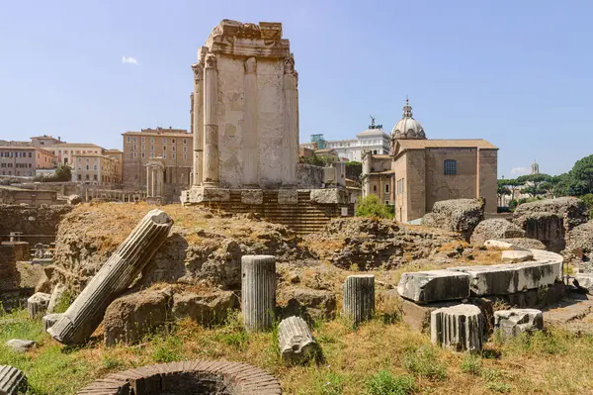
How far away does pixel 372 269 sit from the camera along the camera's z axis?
9039mm

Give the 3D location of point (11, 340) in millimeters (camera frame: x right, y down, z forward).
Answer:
(-4064, 2028, 6062)

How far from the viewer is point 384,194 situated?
55938 millimetres

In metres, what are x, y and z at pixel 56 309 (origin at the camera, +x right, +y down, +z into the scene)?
(-4.13, 1.93, 7.34)

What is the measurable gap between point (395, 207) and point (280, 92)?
129ft

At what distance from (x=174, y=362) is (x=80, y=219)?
4994 mm

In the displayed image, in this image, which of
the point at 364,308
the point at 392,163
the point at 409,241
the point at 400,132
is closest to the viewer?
the point at 364,308

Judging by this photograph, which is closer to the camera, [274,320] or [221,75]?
[274,320]

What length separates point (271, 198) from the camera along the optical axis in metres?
10.3

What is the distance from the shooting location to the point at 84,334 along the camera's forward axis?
5559 millimetres

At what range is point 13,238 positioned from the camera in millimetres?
25312

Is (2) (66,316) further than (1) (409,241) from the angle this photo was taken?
No

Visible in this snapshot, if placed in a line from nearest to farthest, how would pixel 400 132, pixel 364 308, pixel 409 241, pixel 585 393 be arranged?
pixel 585 393, pixel 364 308, pixel 409 241, pixel 400 132

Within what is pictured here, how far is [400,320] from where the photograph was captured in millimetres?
5836

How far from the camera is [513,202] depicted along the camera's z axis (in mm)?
71812

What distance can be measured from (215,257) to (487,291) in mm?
3940

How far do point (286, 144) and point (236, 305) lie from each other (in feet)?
18.4

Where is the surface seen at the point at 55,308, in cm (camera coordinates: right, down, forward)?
(-418, 192, 739)

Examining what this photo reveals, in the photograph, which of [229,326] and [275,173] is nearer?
[229,326]

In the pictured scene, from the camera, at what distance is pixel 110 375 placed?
4.14 m

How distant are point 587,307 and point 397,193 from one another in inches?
1648

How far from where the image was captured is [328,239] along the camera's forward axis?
9383 mm

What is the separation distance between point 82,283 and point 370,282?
15.1 ft
